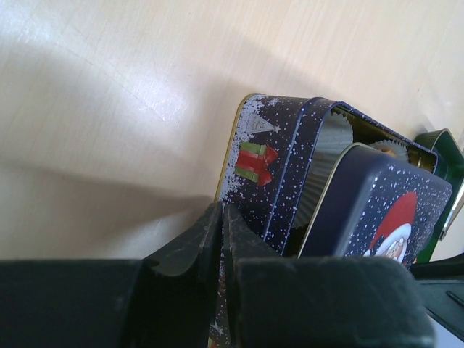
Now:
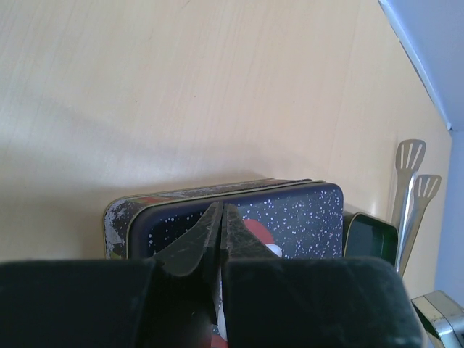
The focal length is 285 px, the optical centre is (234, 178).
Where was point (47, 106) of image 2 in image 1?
out of view
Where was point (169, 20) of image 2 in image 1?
out of view
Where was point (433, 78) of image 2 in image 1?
out of view
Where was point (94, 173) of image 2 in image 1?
out of view
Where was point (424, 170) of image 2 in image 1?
out of view
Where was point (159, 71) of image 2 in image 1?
out of view
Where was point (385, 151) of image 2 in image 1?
out of view
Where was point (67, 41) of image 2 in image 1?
out of view
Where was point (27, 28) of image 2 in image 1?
out of view
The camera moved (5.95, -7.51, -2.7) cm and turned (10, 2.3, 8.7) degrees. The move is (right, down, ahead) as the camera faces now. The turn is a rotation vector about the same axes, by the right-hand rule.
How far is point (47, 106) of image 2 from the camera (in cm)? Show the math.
Same point in image 1: out of view, so can't triangulate
Depth ≈ 15.2 cm
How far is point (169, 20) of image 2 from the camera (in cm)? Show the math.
Same point in image 1: out of view, so can't triangulate
Depth ≈ 19.9 cm
